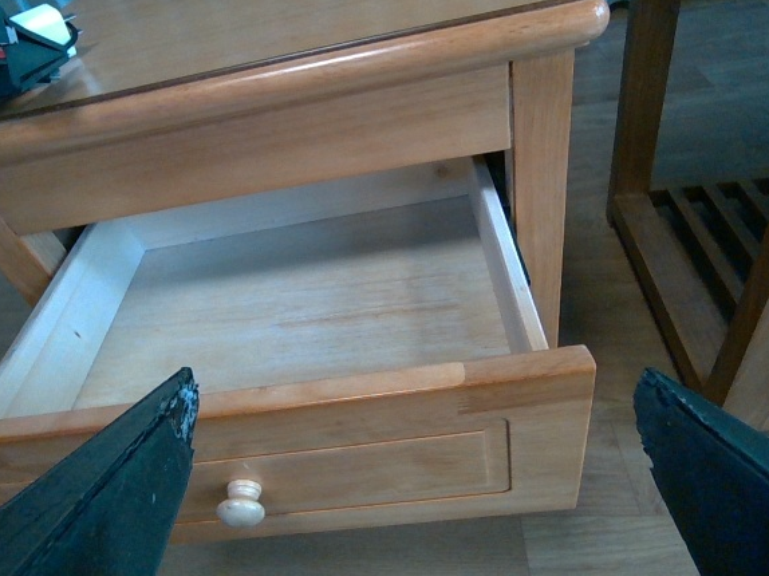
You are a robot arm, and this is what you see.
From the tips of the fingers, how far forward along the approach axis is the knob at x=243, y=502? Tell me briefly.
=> Close to 98 mm.
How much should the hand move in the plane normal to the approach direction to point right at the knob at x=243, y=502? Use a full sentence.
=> Move the gripper 69 mm to the left and 175 mm down.
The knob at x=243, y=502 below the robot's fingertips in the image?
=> Yes.
